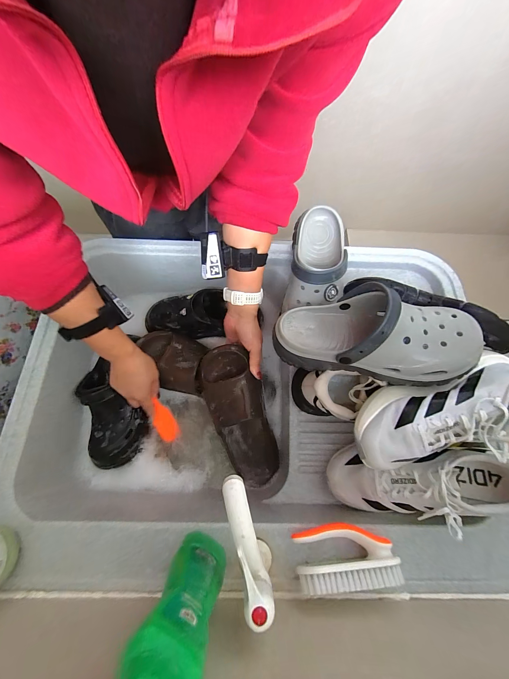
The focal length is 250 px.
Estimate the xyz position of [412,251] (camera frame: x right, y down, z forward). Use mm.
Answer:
(319, -178, 508)

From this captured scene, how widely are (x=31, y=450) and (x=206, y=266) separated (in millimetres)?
403

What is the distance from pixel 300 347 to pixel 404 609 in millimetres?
362

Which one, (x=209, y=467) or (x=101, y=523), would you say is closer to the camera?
(x=101, y=523)

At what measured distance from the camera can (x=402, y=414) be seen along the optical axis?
0.33 meters

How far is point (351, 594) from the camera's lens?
1.079 ft

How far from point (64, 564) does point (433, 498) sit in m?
0.49

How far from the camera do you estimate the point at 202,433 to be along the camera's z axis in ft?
1.78

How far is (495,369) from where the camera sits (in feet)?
1.17

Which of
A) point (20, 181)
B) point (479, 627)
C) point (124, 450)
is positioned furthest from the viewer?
point (124, 450)

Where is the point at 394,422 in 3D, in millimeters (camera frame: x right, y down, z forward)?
(183, 110, 331)

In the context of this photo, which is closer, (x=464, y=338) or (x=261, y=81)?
(x=261, y=81)

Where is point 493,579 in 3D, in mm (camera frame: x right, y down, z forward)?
(314, 315, 331)

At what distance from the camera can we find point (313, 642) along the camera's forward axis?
319 mm

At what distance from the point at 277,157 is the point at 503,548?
59.5cm

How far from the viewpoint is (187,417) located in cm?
55.5

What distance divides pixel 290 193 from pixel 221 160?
13.2 centimetres

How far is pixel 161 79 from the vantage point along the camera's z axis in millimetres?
166

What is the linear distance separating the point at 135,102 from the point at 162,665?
398 mm

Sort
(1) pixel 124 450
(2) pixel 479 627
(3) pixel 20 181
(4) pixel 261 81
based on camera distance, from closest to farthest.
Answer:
(4) pixel 261 81 < (3) pixel 20 181 < (2) pixel 479 627 < (1) pixel 124 450

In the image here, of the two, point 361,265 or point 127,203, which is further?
point 361,265

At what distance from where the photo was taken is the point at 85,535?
349 mm

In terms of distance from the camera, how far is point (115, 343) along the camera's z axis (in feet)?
1.28
